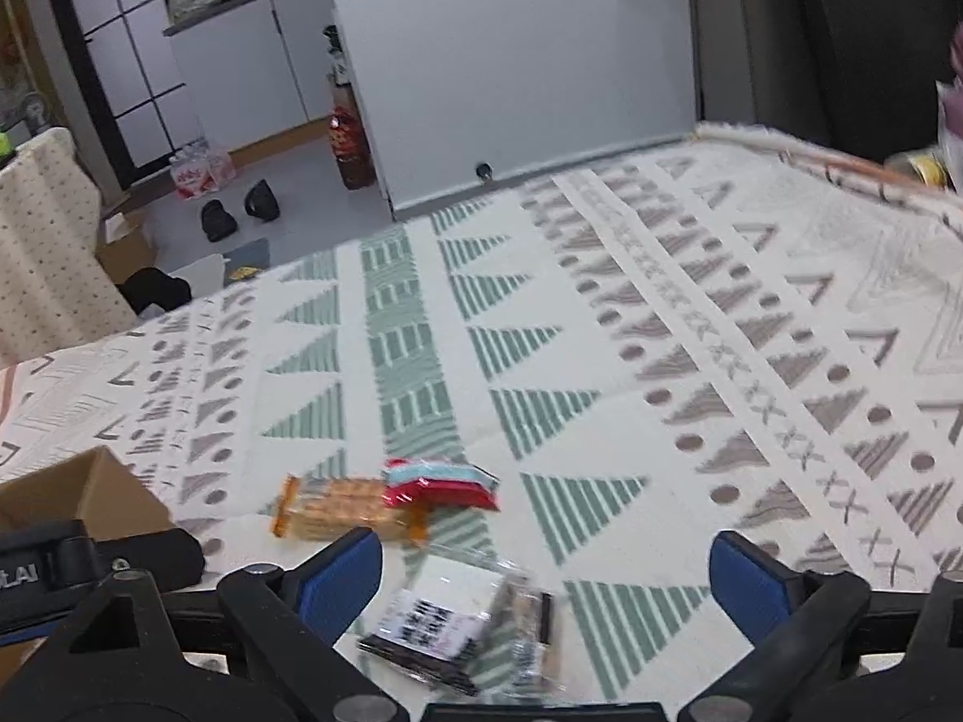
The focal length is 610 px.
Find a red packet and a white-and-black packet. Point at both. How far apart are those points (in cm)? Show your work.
Red packet: pixel (438, 486), depth ≈ 35.2 cm
White-and-black packet: pixel (438, 620), depth ≈ 28.3 cm
Offset in the image plane ≈ 5.8 cm
Depth offset = 35.2 - 28.3 = 6.9 cm
Straight-line distance = √(offset in the image plane² + depth offset²) = √(5.8² + 6.9²) = 9.0 cm
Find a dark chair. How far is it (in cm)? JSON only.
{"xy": [869, 2], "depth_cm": 55.2}
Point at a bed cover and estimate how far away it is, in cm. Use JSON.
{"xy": [690, 384], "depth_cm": 41.2}
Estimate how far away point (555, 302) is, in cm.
50.4
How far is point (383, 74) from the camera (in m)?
1.347
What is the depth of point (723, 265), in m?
0.501
